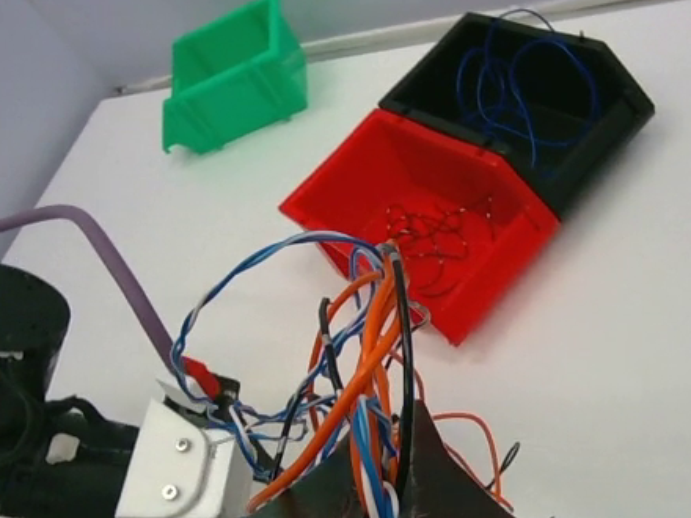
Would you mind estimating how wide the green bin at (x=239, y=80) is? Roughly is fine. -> 0.16 m
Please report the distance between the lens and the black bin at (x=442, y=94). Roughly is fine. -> 0.52 m
